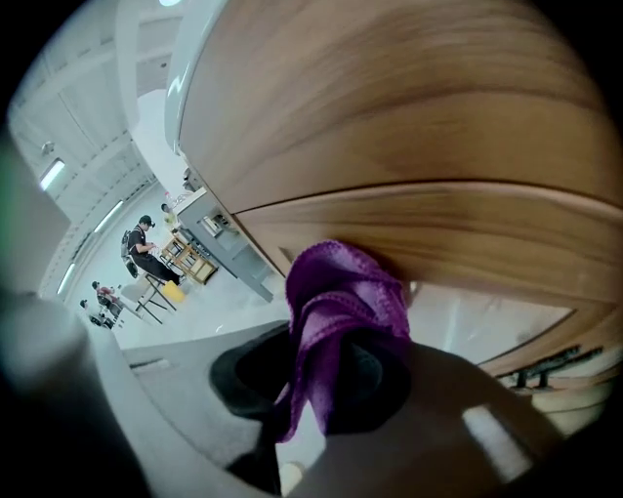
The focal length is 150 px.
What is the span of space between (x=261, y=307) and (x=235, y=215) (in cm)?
101.9

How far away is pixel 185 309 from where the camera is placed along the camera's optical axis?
153.5 cm

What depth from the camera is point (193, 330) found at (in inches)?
45.82

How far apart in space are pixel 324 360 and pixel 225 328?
1.30 meters

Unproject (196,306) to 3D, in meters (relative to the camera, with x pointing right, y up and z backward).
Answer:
(-1.372, -0.686, -1.448)

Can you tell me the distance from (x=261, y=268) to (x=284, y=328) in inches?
38.83

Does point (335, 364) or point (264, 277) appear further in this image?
point (264, 277)

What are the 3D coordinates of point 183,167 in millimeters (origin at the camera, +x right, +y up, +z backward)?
(-2117, 1339, -1791)

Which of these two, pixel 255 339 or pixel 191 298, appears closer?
pixel 255 339

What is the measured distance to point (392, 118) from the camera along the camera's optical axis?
0.04 metres

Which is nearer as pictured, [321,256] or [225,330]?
[321,256]

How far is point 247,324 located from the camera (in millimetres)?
952

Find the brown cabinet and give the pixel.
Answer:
(420, 125)

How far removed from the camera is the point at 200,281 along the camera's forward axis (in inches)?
65.19

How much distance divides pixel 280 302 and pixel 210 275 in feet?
4.72

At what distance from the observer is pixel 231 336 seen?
7.1 centimetres

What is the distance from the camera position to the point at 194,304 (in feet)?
4.93

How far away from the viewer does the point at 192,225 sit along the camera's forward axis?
601 mm

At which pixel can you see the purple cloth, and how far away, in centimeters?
(347, 307), 9.1 centimeters
